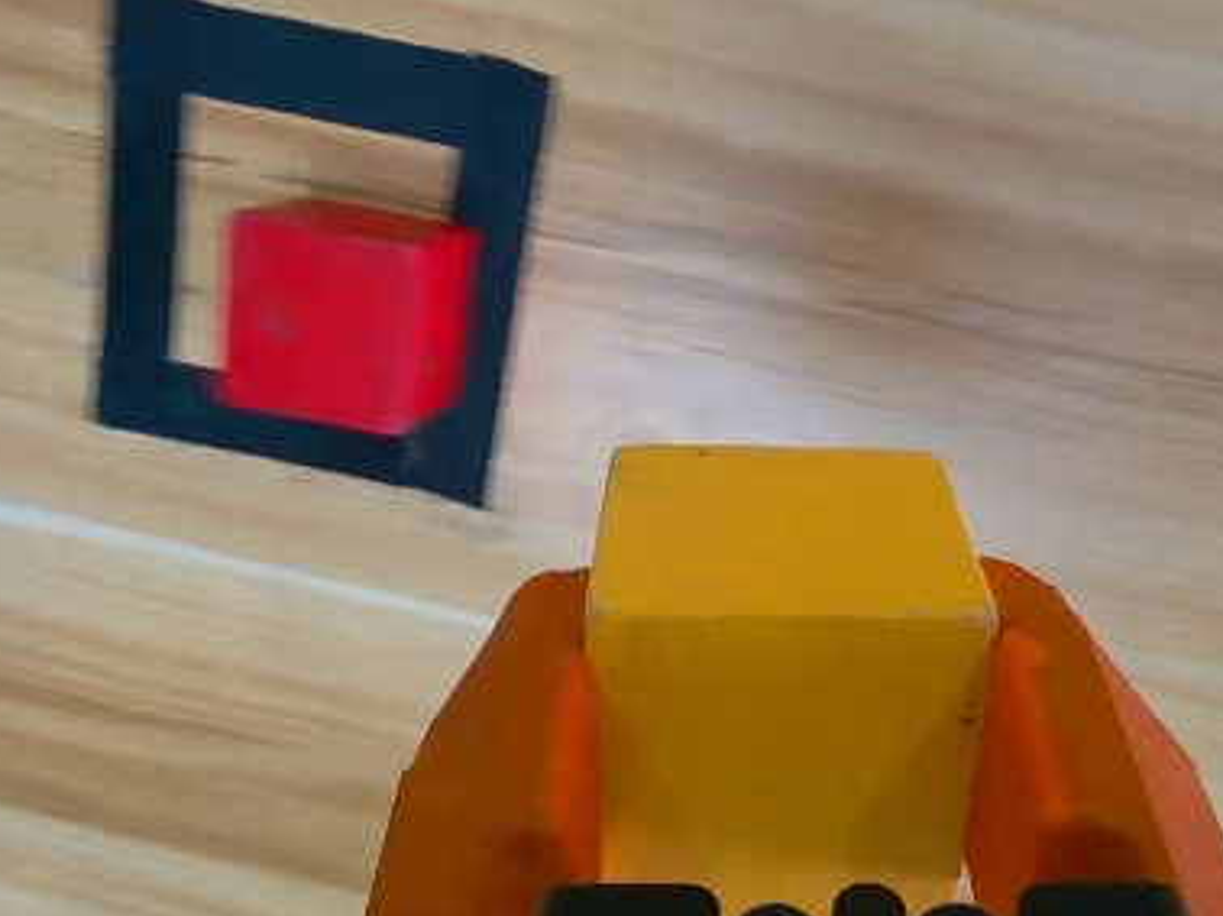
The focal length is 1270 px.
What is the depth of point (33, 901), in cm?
36.3
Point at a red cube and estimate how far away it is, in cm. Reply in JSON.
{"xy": [347, 331], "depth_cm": 25.8}
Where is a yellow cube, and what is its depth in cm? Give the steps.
Position in the image: (794, 616)
Opposite edges: (600, 686), (985, 686)
Span in the image = 985 - 600 = 385 px
Actual span ≈ 3.9 cm
Distance = focal length * actual span / span in the image = 1270 * 3.9 / 385 = 12.9 cm
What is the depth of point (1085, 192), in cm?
27.3
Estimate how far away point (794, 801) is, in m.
0.135
